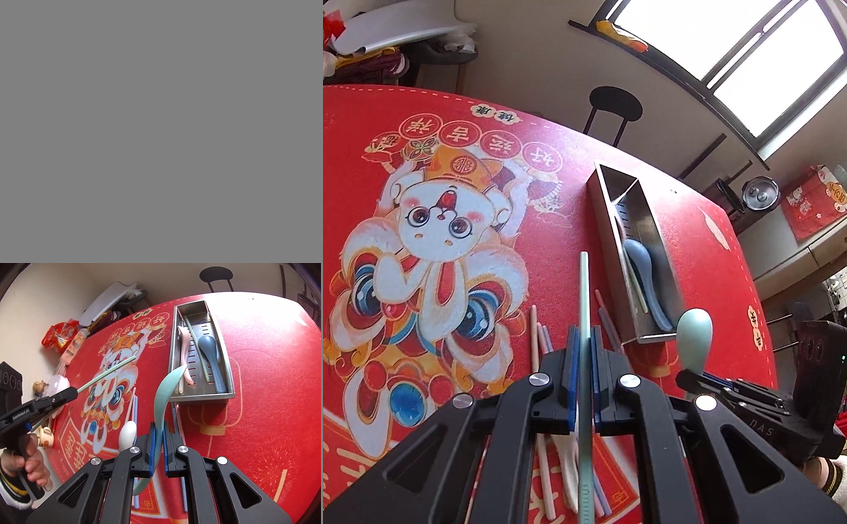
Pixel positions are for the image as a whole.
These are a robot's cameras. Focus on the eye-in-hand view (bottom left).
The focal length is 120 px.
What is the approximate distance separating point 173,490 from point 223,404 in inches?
6.09

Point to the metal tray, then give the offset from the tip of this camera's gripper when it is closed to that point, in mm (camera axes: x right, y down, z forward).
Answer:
[200, 397], offset (53, -36, 24)

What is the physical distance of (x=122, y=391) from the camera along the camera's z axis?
289mm

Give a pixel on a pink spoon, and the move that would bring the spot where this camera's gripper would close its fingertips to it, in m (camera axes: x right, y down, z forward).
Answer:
(186, 351), offset (0.053, -0.124, 0.099)

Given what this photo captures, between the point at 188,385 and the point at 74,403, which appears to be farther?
the point at 74,403

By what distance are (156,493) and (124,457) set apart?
151 millimetres

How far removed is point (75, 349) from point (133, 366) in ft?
2.267

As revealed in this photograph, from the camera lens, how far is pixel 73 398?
147mm

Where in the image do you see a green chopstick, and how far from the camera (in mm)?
(197, 347), 230 mm

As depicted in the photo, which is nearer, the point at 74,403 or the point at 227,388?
the point at 227,388

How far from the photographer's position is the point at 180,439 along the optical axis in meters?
0.093

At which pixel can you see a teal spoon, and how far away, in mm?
(162, 399), 106 mm

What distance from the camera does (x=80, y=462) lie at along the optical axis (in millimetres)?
267

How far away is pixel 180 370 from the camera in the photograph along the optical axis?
0.362ft

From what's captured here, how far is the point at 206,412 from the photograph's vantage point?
18.1cm

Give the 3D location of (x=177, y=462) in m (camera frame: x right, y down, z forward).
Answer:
(0.012, 0.042, 0.071)

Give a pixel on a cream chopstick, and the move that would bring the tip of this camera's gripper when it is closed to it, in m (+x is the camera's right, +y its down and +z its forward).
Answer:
(181, 388), offset (0.038, -0.051, 0.081)

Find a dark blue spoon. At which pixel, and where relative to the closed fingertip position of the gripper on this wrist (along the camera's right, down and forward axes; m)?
(209,351), offset (0.093, -0.118, 0.072)

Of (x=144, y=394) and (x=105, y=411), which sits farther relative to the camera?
(x=105, y=411)

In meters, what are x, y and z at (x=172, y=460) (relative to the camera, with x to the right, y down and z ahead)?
(0.009, 0.041, 0.072)

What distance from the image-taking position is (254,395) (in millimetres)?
151

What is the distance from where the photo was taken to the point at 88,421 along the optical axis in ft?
1.025

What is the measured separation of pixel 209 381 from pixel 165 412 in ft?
0.304
